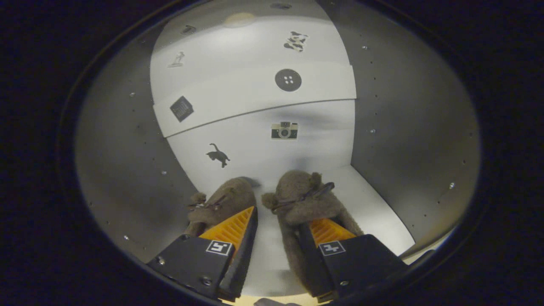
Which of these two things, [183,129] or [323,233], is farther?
[183,129]

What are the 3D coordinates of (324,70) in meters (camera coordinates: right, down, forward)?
(0.077, -0.160, 0.169)

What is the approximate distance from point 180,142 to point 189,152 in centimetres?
2.8

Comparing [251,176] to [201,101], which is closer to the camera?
[201,101]

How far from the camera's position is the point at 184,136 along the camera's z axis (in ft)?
0.658

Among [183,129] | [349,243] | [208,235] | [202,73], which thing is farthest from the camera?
[183,129]

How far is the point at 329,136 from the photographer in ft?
0.776

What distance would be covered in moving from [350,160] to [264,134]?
19.5cm

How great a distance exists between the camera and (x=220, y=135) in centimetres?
21.1

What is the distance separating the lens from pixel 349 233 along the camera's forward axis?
0.085 m

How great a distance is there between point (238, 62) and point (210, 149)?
6.73 inches

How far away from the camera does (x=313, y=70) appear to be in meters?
0.170

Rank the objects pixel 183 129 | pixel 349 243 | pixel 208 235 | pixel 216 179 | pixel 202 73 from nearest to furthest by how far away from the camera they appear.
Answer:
pixel 349 243
pixel 208 235
pixel 202 73
pixel 183 129
pixel 216 179

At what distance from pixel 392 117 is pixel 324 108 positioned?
112mm

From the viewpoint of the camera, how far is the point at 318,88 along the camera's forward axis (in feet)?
0.612

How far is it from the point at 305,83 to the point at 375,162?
0.187 metres

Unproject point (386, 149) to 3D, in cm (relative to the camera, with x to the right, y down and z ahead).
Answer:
(16.3, -1.5, 15.9)

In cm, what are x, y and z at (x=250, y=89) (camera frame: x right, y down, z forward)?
(-3.9, -11.6, 17.8)

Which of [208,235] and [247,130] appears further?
[247,130]

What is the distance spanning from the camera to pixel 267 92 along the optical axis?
0.605 feet

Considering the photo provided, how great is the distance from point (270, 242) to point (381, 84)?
0.294 m

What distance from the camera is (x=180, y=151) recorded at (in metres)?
0.214

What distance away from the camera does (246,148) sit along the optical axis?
23.1 centimetres
